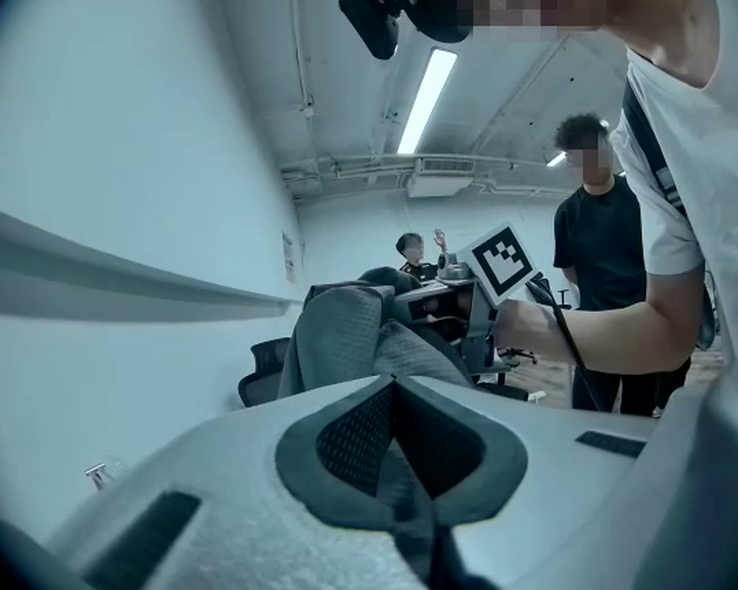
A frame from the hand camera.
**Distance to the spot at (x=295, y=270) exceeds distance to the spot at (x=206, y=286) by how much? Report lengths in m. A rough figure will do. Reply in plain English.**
The spot at (x=295, y=270) is more remote from the camera than the spot at (x=206, y=286) by 1.5 m.

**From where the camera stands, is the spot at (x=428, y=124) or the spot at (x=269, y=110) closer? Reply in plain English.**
Of the spot at (x=428, y=124) and the spot at (x=269, y=110), nearest the camera position is the spot at (x=269, y=110).

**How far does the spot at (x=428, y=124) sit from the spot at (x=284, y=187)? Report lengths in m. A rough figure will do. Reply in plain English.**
In the real scene, the spot at (x=284, y=187) and the spot at (x=428, y=124) are separated by 2.0 m, point to point.

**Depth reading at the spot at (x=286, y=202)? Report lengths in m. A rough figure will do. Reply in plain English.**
From where the picture was taken, the spot at (x=286, y=202) is about 2.3 m away.

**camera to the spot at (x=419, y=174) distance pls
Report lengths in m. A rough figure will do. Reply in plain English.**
The distance between the lens and the spot at (x=419, y=174) is 2.4 m.

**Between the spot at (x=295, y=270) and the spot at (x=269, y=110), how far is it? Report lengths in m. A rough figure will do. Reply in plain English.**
The real-world distance between the spot at (x=269, y=110) and the spot at (x=295, y=270) is approximately 1.7 m.

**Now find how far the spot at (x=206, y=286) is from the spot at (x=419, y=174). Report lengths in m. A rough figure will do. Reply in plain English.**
The spot at (x=419, y=174) and the spot at (x=206, y=286) are 2.6 m apart.

